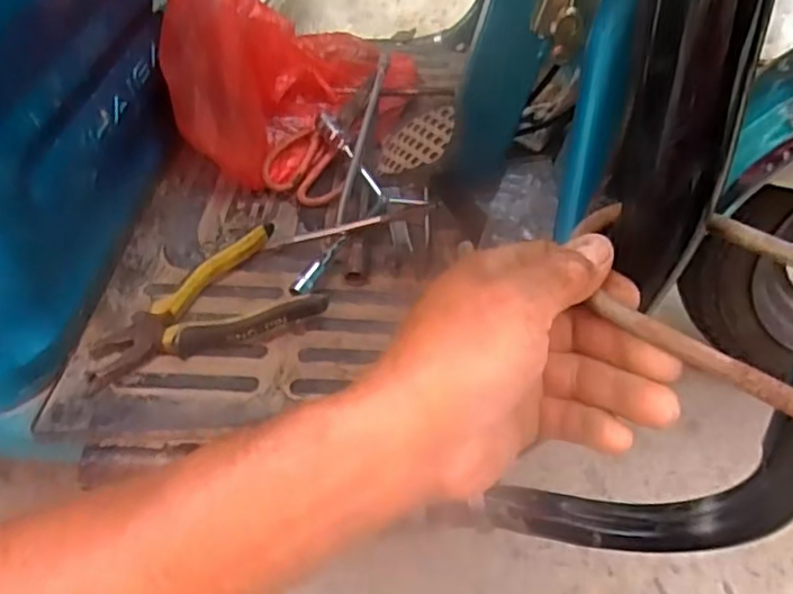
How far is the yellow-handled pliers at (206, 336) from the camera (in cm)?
57.4
